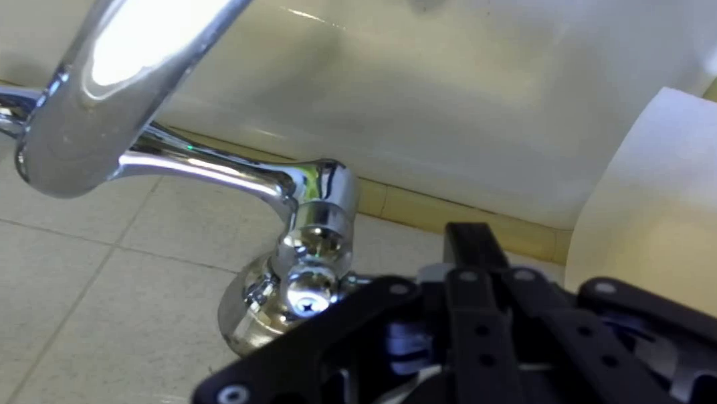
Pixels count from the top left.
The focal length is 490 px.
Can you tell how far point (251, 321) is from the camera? About 10.0 inches.
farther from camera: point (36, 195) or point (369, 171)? It's point (369, 171).
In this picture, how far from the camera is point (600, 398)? Approximately 3.0 inches.
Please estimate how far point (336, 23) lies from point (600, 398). I'd say 12.4 inches.
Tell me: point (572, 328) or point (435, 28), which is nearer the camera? Point (572, 328) is closer to the camera.
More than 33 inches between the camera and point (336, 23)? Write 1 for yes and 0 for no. 0
